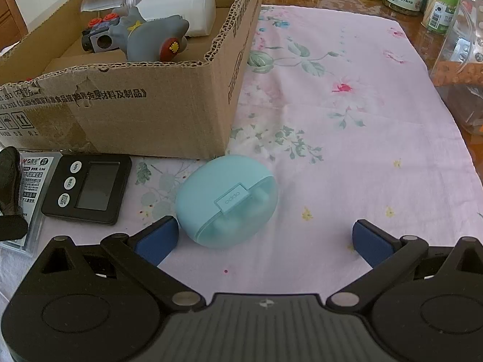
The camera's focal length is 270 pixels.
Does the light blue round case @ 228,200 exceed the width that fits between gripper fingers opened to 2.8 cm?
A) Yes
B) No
A) Yes
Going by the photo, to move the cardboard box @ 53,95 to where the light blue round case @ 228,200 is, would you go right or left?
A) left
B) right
B) right
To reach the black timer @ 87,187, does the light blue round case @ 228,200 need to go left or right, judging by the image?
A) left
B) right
A) left
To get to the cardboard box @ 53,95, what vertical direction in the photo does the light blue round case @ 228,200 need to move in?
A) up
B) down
A) up
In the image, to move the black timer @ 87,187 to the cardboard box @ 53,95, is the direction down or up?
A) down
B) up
B) up
